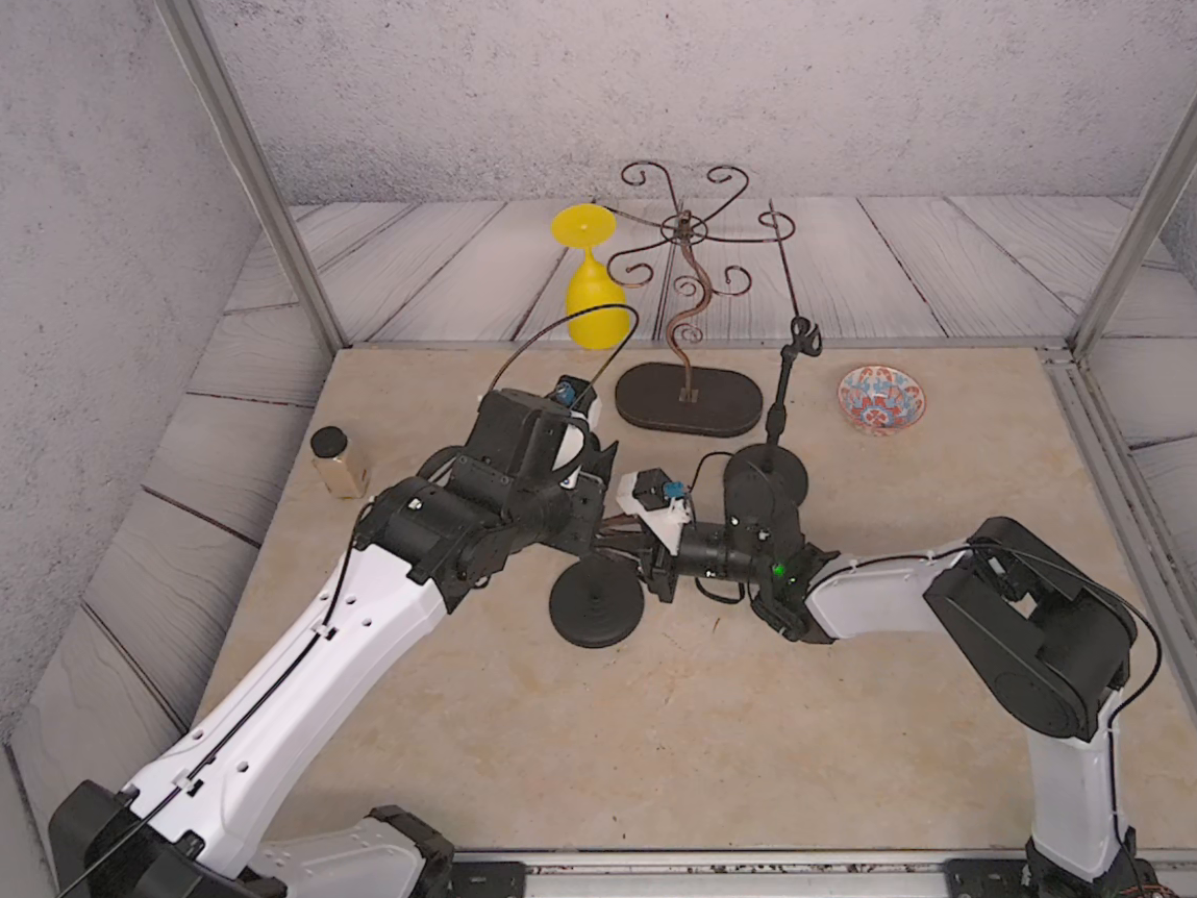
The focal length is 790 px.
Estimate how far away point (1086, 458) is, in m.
1.117
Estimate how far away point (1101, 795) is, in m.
0.581
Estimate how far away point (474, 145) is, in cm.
101.8
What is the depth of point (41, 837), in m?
0.686
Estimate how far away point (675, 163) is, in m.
1.045
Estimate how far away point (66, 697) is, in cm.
71.7
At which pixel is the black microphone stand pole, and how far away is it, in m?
(777, 408), 0.966 m
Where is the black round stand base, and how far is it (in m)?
(767, 480), 0.742 m
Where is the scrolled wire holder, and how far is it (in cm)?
(691, 227), 92.0 cm
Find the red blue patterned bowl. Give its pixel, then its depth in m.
(878, 399), 1.149 m
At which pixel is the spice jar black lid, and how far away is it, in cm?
(327, 441), 99.9 cm
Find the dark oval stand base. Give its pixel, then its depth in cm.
(726, 402), 117.0 cm
